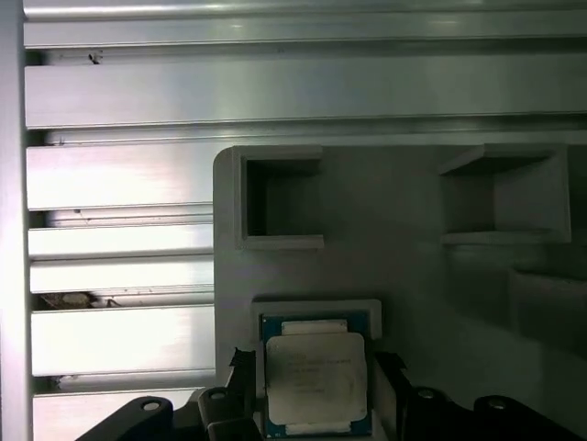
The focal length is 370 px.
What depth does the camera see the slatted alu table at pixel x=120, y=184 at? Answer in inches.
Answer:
6.9 inches
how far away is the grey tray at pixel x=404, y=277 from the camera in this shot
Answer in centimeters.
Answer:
17.2 centimeters
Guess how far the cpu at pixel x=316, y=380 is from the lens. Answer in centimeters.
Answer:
15.5 centimeters
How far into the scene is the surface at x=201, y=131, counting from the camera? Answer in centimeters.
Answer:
17.9 centimeters
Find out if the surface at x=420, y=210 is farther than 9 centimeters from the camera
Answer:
yep
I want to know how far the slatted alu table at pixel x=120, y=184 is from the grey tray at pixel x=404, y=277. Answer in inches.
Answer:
5.6 inches
